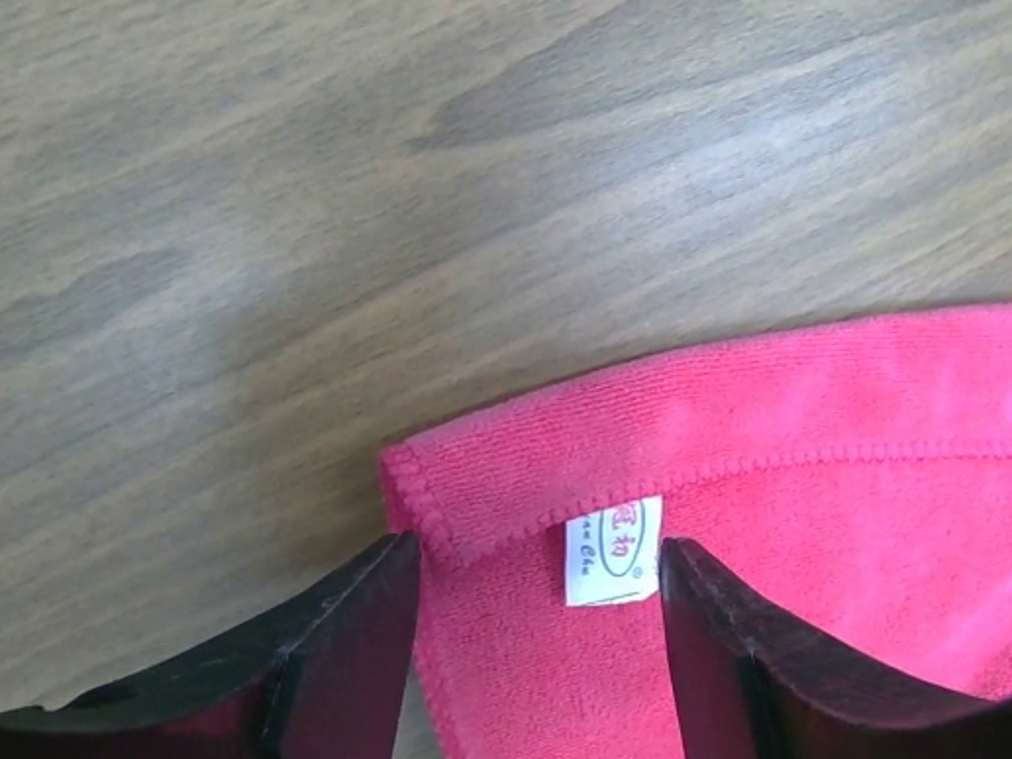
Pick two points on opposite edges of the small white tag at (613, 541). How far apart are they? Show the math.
Real size ≈ 2.4 cm
Endpoints: (613, 506), (613, 603)
Apparent size = 603 - 506 = 97 px
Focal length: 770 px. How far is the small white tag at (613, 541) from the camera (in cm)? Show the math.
Depth = focal length * real size / apparent size = 770 * 2.4 / 97 = 19.1 cm
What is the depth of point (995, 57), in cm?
18.5
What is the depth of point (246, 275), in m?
0.15
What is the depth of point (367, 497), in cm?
16.8
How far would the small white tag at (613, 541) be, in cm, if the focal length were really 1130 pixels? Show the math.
Depth = focal length * real size / apparent size = 1130 * 2.4 / 97 = 28.0 cm
